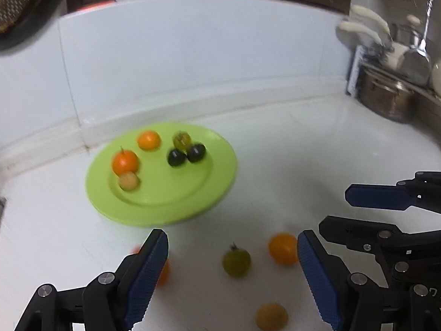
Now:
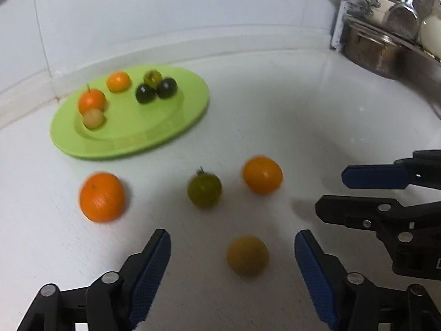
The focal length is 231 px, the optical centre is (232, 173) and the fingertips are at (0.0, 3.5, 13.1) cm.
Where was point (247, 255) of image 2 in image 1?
[271, 317]
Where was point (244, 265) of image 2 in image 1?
[268, 324]
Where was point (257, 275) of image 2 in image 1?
out of view
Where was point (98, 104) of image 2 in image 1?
[132, 166]
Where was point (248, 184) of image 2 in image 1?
[273, 257]
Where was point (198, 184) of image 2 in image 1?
[232, 258]
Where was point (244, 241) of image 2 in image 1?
[269, 306]
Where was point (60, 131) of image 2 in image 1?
[96, 189]
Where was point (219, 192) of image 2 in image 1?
[249, 265]
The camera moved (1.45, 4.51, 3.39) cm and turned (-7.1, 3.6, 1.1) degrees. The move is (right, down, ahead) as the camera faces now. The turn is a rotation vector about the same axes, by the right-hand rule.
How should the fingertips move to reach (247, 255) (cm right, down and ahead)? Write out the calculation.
Same point in image 1: (271, 317)
Lens distortion: too large to triangulate
Depth by eye ≈ 14.2 cm
Right of the camera ≈ 1.0 cm
Down from the camera ≈ 5.2 cm
From the fingertips = (right, down, depth) − fingertips = (1.0, 5.2, 14.2) − (0.0, 3.5, 13.1) = (1.0, 1.7, 1.1) cm
If I closed now, would that point be between the fingertips? no
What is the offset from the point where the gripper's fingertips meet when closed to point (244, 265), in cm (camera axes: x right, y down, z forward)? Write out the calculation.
Same point in image 1: (268, 324)
Lens distortion: too large to triangulate
Depth by eye ≈ 13.9 cm
Right of the camera ≈ 0.8 cm
Down from the camera ≈ 5.8 cm
From the fingertips = (right, down, depth) − fingertips = (0.8, 5.8, 13.9) − (0.0, 3.5, 13.1) = (0.8, 2.3, 0.8) cm
If I closed now, would that point be between the fingertips? no
